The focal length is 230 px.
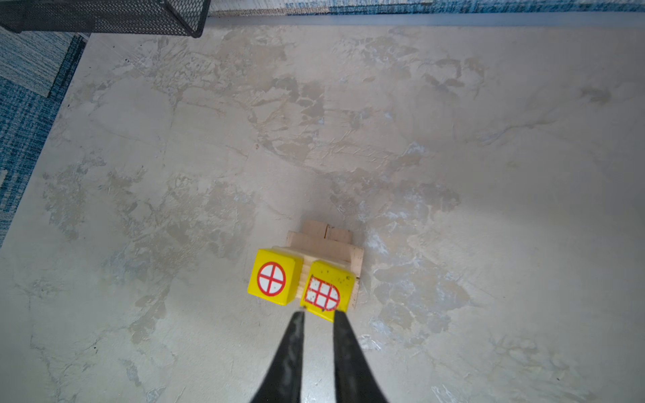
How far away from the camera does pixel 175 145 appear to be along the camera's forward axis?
0.318 metres

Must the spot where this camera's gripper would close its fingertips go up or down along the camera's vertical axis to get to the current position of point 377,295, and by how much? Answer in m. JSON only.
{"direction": "down", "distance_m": 0.037}

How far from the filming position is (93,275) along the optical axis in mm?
308

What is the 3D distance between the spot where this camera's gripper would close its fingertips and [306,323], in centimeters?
15.4

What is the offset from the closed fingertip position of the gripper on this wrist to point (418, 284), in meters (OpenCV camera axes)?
(0.095, 0.026, 0.120)

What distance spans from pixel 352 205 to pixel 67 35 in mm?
650

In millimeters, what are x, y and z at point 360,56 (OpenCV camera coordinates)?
(51, -160, 275)

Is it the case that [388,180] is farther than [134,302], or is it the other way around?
[134,302]

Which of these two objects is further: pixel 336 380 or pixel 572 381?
pixel 572 381

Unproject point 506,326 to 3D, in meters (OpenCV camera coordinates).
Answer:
(0.159, 0.102, 0.193)

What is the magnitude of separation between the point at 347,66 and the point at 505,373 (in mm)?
321

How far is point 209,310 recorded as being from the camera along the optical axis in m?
0.259

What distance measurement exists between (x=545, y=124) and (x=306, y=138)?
0.773 ft

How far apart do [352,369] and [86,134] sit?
1.678 ft

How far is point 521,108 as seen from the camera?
8.74 inches

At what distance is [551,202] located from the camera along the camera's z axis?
202 mm

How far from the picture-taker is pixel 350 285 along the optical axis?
0.463ft

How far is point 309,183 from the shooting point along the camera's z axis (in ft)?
0.851

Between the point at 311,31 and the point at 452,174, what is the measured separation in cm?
24.5

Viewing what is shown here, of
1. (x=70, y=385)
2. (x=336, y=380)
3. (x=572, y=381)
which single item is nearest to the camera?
(x=336, y=380)

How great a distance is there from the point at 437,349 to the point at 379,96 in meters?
0.243

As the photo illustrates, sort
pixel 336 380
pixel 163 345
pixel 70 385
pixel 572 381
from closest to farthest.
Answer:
pixel 336 380
pixel 572 381
pixel 163 345
pixel 70 385

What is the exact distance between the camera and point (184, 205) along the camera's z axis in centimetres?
29.4

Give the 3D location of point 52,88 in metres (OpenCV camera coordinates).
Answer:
(-0.520, -0.201, 0.443)

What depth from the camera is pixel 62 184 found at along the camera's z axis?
35.8cm

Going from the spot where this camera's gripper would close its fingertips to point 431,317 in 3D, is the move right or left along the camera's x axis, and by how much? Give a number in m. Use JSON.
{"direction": "right", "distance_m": 0.104}

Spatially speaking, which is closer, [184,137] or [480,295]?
[480,295]
